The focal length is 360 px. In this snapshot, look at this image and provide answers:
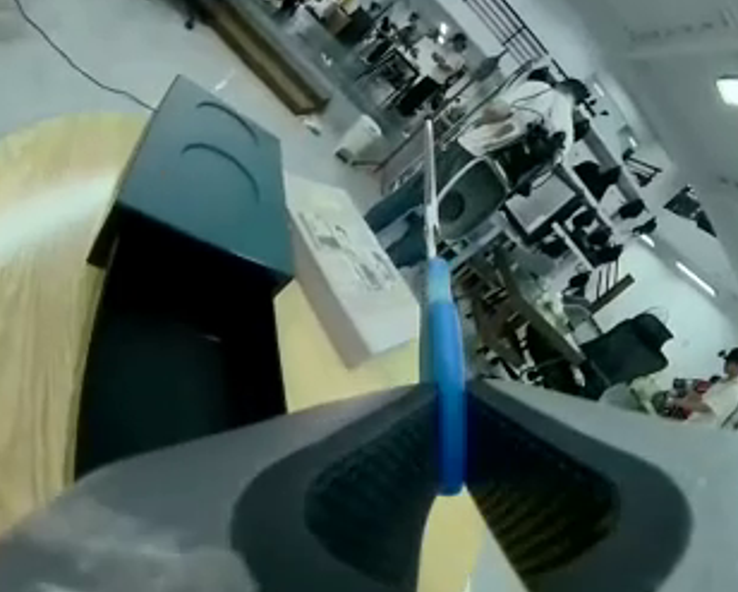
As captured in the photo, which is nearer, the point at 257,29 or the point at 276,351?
the point at 276,351

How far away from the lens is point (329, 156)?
2.642 meters

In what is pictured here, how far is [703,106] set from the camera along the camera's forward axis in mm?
2022

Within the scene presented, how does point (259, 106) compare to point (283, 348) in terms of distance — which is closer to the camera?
point (283, 348)

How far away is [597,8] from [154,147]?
3762mm

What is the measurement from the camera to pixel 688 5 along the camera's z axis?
1312 millimetres

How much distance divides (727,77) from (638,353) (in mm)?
1825

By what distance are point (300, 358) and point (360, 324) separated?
0.236 ft

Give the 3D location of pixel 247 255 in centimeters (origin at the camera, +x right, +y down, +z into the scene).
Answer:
(-9.6, -3.0, 28.8)

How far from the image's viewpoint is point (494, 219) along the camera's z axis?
2.214 meters

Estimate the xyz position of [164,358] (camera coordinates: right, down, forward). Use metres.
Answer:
(-0.160, 0.054, 0.282)

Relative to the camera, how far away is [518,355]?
198.5cm

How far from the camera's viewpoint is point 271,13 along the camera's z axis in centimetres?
294.6

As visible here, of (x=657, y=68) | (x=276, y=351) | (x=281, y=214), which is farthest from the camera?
(x=657, y=68)

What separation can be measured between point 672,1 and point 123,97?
11.276 ft

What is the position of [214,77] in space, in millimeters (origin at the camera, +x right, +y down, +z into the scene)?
(-1043, -1314, 1989)

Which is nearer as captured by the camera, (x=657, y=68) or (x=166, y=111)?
(x=166, y=111)

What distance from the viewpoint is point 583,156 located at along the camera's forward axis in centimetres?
297.6

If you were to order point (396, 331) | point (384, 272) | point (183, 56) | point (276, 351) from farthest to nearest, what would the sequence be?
point (183, 56) → point (384, 272) → point (396, 331) → point (276, 351)

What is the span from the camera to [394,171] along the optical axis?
315.0 cm

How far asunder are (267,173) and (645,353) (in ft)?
7.620

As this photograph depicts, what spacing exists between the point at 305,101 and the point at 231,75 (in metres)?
0.680

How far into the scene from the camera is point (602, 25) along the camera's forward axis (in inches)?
87.67
